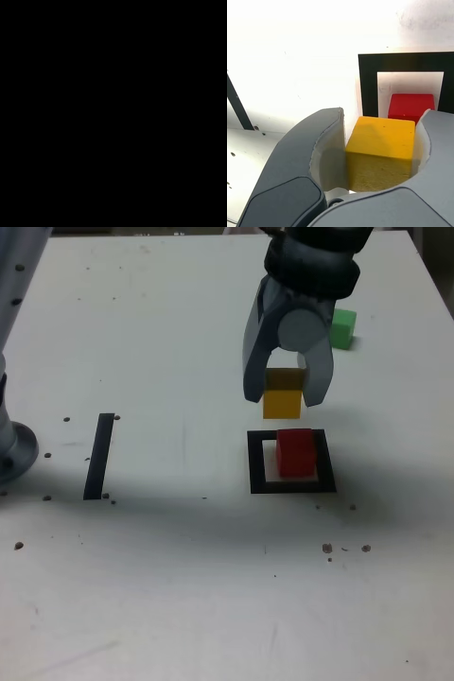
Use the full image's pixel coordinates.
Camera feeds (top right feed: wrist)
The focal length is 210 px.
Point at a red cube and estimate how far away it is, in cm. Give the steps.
Position in the image: (410, 105)
Opposite edges: (389, 108), (433, 109)
Size in pixels = sqrt((433 - 389)**2 + (109 - 108)**2) = 44 px
Physical size ~ 3.9 cm
Distance = focal length * physical size / size in pixels = 210 * 3.9 / 44 = 18.6 cm
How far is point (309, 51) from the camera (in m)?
0.214
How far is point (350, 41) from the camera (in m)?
0.197
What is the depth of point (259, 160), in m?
0.362
